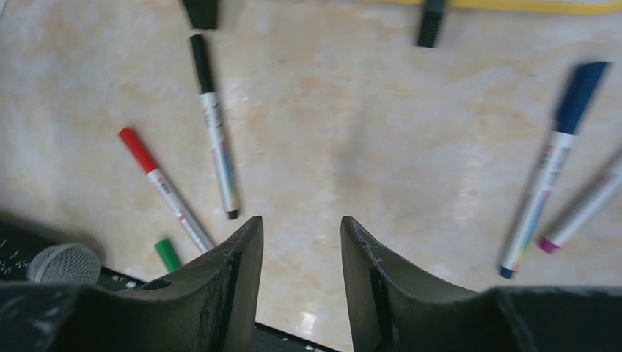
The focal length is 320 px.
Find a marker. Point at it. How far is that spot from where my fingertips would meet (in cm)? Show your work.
Where the fingertips would meet: pixel (302, 222), depth ≈ 14.9 cm
Marker: pixel (588, 71), depth ≈ 18.0 cm
Forward = object depth - fingertip depth = 18.0 - 14.9 = 3.1 cm
Right of the fingertips ≈ 16.3 cm
Down from the fingertips ≈ -8.2 cm
Distance = √(forward² + right² + down²) = √(3.1² + 16.3² + (-8.2)²) = 18.5 cm
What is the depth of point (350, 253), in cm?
11.0
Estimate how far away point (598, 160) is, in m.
0.19
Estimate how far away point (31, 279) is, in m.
0.27
